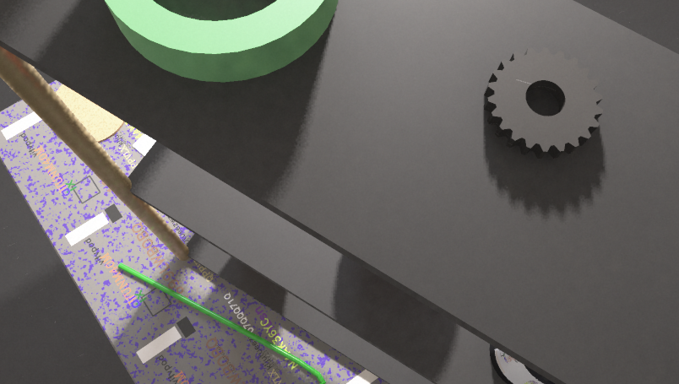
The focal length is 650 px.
point 24,252 distance to camera: 1448 millimeters
farther from lens, point 278,143 or point 13,96: Point 13,96
point 13,96 → point 613,316 length: 1607 millimeters
point 340,137 depth (from camera): 278 millimeters
measured distance point 525,159 to point 278,143: 105 millimeters
point 613,316 z-depth: 257 millimeters
range to point 512,340: 253 millimeters
